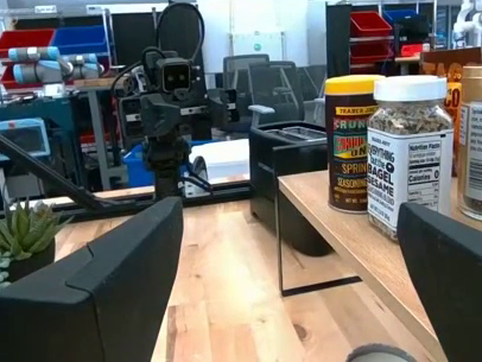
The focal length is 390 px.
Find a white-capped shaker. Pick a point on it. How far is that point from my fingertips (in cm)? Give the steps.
Where the fingertips would meet: at (294, 216), depth ≈ 10.9 cm
White-capped shaker: at (407, 154), depth ≈ 23.7 cm
Ahead = object depth - fingertip depth = 23.7 - 10.9 = 12.8 cm
Right of the fingertips ≈ 8.2 cm
Down from the fingertips ≈ -1.6 cm
Straight-line distance = √(ahead² + right² + down²) = √(12.8² + 8.2² + (-1.6)²) = 15.3 cm
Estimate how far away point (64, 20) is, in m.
3.918
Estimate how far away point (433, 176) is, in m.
0.244
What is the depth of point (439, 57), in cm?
38.7
